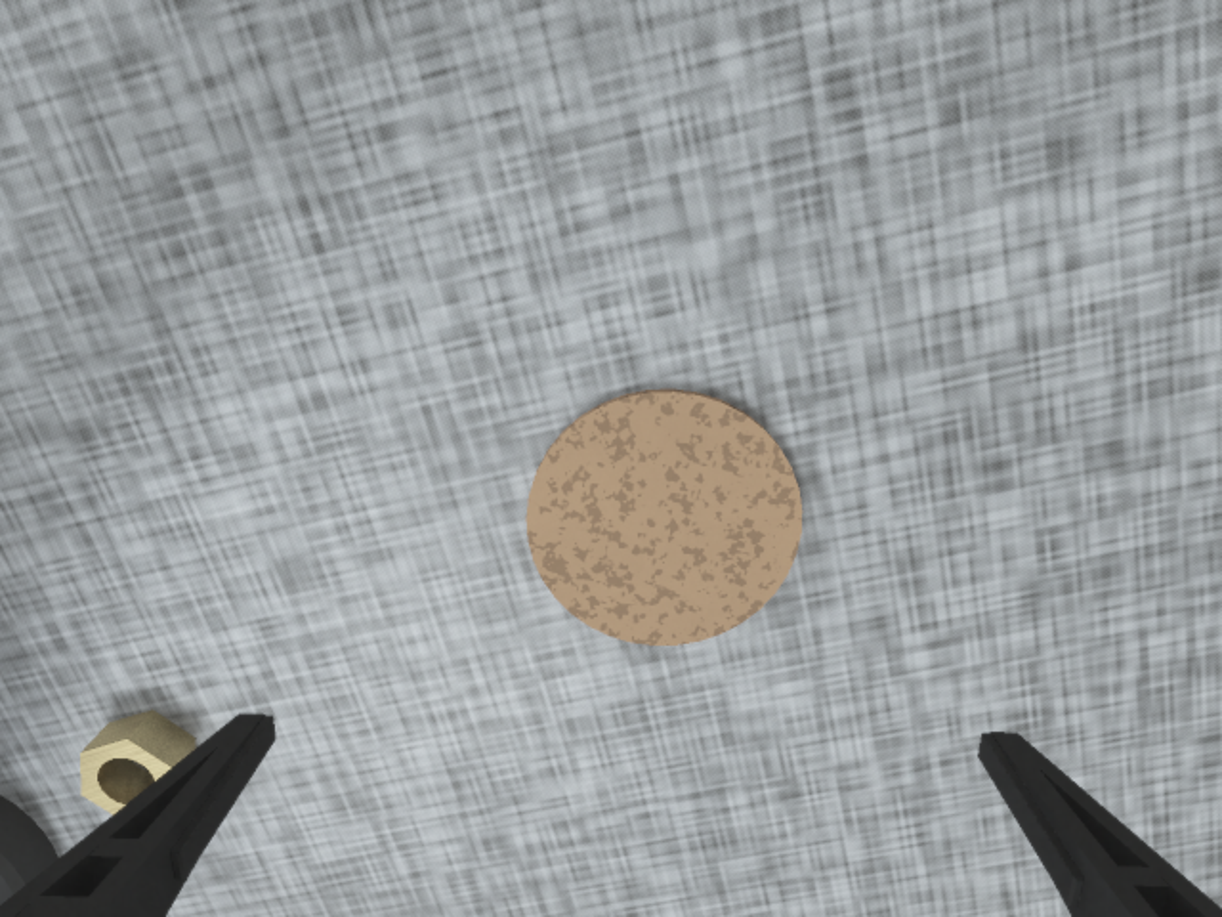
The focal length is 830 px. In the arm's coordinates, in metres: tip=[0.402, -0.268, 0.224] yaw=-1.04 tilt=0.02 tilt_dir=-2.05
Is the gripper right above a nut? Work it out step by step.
Nut: at (138, 744)
Going straight down, the gripper lands at: (625, 441)
Error right in the image ≈ -0.168 m
Error up in the image ≈ -0.110 m
Image right, in the arm's axes = (cos(yaw), sin(yaw)) = (cos(-1.04), sin(-1.04)) = (0.506, -0.862)
Image up, in the arm's axes = (-sin(yaw), cos(yaw)) = (0.862, 0.506)
Move = error right × image right + error up × image up = -0.168 × (0.506, -0.862) + (-0.110) × (0.862, 0.506) = (-0.180, 0.089) m
Target = tip + move = (0.402, -0.268) + (-0.180, 0.089) = (0.222, -0.179) m
Distance to move = √((-0.180)² + 0.089²) = 0.201 m
Lined up (within 0.02 m)? 0.201 ≥ 0.02, so no
